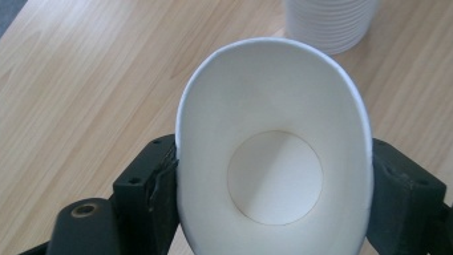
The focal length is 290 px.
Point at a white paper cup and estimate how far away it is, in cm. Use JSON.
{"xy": [327, 23], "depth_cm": 20.4}
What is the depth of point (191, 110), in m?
0.100
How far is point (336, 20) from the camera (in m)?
0.200
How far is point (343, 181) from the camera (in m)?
0.111
